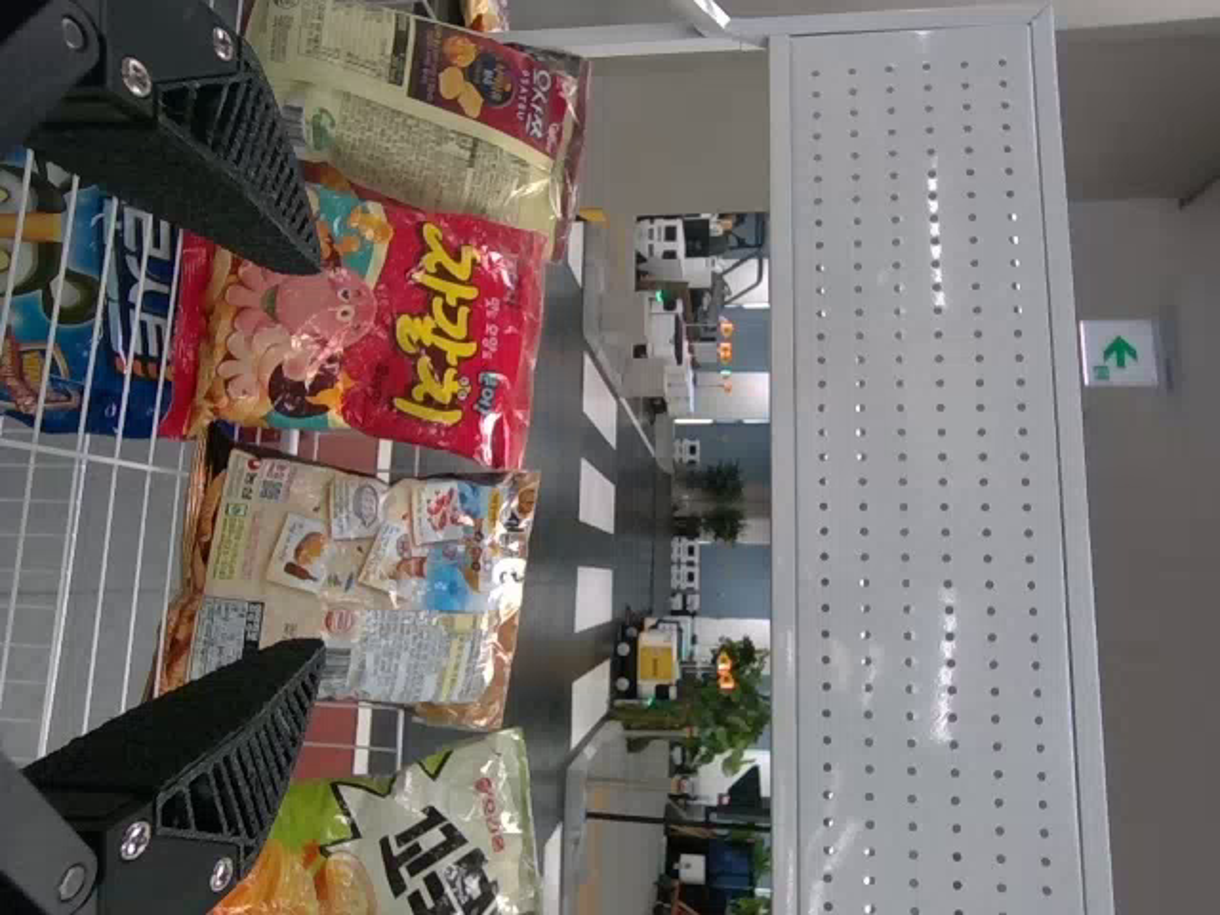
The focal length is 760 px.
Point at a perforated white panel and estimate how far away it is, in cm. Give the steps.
Location: (935, 458)
Edges: (772, 468), (1083, 459)
Span in pixels = √((1083 - 772)² + (468 - 459)²) = 311 px
Physical span ≈ 18.7 cm
Distance = focal length × physical span / span in pixels = 760 × 18.7 / 311 = 45.7 cm
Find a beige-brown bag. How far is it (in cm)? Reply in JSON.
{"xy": [353, 593], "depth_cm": 44.4}
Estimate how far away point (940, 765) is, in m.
0.442
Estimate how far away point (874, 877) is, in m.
0.439
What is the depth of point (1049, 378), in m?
0.467
